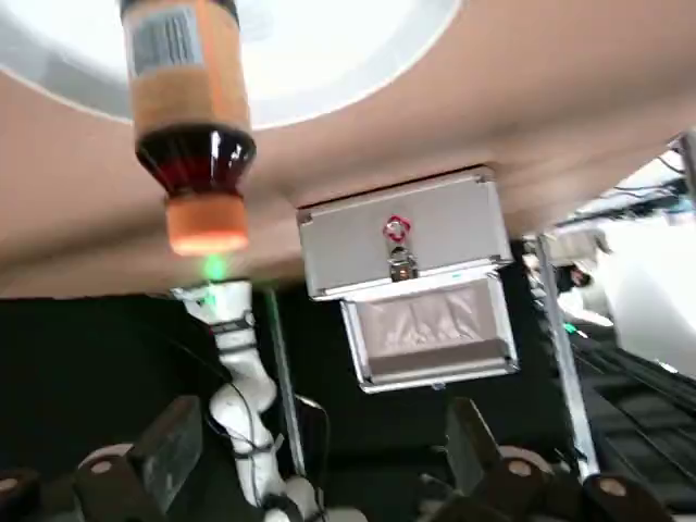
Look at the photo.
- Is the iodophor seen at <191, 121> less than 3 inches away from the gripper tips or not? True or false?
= False
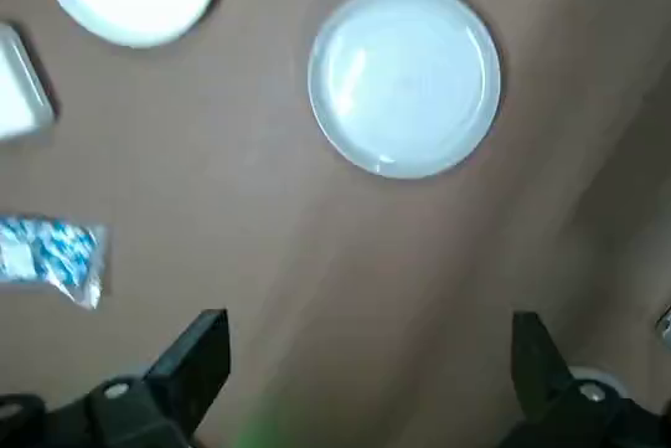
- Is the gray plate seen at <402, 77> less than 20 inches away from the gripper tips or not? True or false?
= True
